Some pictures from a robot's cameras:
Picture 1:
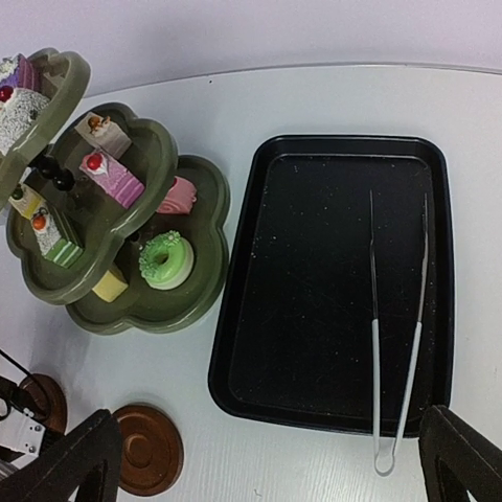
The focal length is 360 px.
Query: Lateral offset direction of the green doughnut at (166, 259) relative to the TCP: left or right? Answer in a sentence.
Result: In this image, the green doughnut at (166, 259) sits on the gripper's left.
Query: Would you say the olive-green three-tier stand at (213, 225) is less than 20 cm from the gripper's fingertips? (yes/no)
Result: No.
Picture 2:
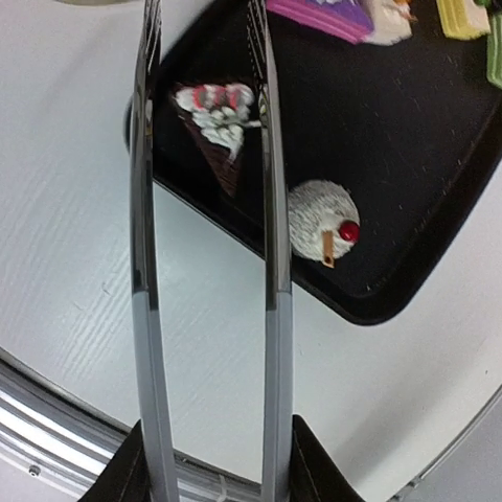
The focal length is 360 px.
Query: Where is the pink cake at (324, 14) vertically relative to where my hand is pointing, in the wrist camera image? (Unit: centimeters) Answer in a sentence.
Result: Looking through the wrist camera, the vertical separation between the gripper's forward line and the pink cake at (324, 14) is 14.0 cm up.
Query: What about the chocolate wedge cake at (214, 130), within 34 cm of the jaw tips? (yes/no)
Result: Yes.
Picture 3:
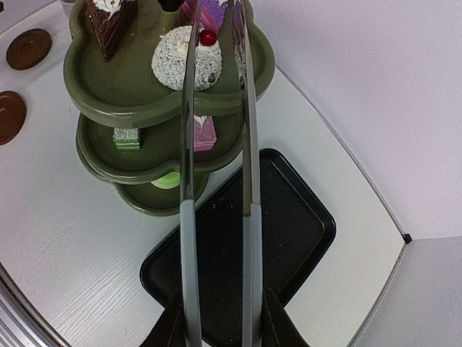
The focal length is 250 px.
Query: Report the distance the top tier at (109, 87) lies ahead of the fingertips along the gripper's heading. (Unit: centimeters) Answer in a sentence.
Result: Projected onto the approach axis, the distance from the fingertips to the top tier at (109, 87) comes to 12.3 cm.
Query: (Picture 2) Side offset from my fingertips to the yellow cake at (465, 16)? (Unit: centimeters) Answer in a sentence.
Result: The arm's lateral step to align the jaws with the yellow cake at (465, 16) is 18.6 cm right.
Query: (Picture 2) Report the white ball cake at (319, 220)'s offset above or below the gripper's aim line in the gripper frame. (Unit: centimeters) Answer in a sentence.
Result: Seen from the wrist camera, the white ball cake at (319, 220) sits off the gripper axis vertically, at 1.0 cm up.
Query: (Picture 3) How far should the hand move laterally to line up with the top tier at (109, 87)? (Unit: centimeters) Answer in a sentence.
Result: The off-center distance of the top tier at (109, 87) from the gripper centerline is 8.9 cm left.
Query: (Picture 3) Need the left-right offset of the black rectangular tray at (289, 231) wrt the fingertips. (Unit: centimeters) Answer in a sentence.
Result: The left/right gap between the gripper fingers and the black rectangular tray at (289, 231) measures 12.8 cm right.
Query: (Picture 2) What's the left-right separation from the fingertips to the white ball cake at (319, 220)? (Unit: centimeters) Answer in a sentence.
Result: The left/right gap between the gripper fingers and the white ball cake at (319, 220) measures 6.2 cm right.
